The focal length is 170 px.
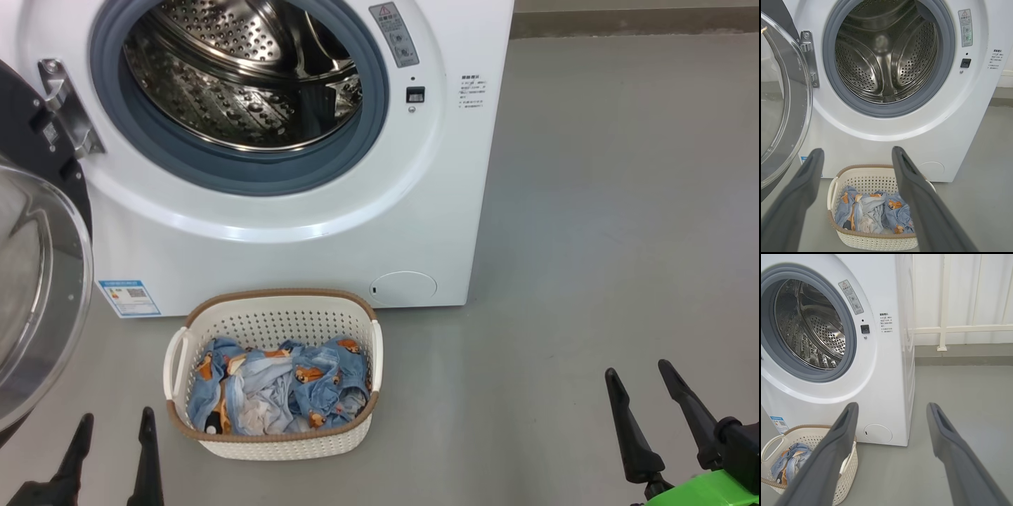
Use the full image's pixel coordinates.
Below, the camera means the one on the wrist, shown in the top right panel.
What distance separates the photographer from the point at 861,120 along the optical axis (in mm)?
516

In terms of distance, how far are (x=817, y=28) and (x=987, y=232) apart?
28.70 inches

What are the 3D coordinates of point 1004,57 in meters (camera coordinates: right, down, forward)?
(0.269, -0.158, 0.429)

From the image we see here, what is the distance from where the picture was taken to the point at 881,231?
497 millimetres

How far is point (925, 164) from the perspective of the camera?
623 millimetres

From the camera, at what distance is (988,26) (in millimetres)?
389

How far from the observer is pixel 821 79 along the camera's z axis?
1.408 ft

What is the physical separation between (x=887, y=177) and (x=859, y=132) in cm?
18.6

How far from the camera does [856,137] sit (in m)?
0.533

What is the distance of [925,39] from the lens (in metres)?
0.425

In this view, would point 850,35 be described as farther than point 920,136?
No

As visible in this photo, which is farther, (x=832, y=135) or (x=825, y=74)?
(x=832, y=135)

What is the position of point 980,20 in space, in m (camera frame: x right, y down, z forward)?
(0.198, -0.227, 0.389)

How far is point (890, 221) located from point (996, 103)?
47.35 inches

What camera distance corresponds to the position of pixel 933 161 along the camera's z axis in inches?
24.29

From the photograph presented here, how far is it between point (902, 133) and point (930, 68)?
20.4cm

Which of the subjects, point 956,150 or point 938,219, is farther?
point 956,150
